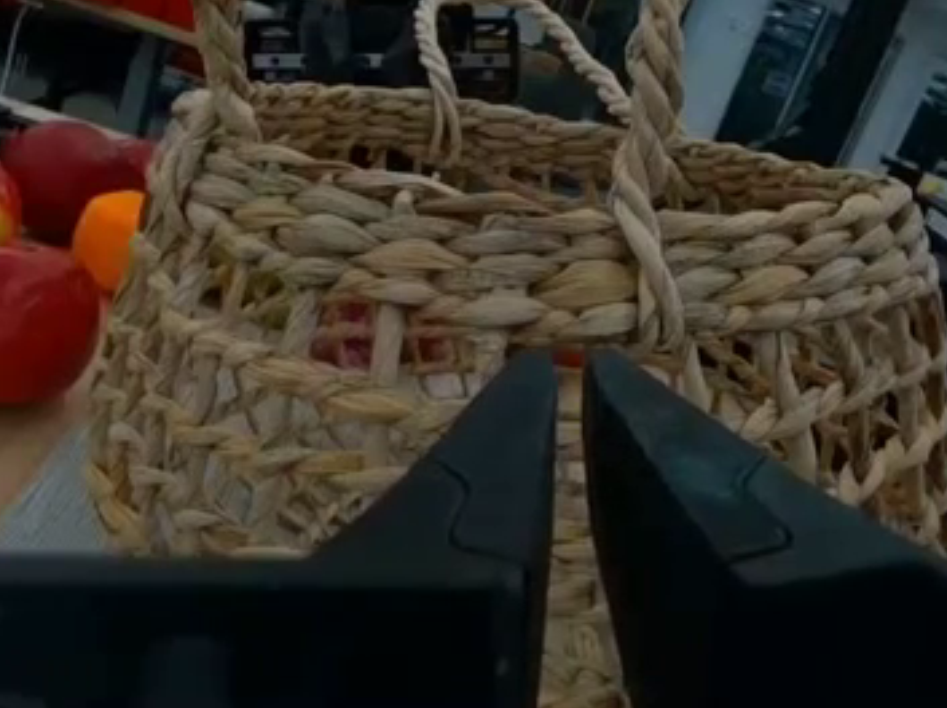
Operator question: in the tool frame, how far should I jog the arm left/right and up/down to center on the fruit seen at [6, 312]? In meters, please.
0.227 m left, then 0.101 m down.
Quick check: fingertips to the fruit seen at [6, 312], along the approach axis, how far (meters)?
0.247 m.
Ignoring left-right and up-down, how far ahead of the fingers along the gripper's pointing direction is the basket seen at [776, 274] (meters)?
0.060 m.
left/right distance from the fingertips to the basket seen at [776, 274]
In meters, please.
0.043 m right.
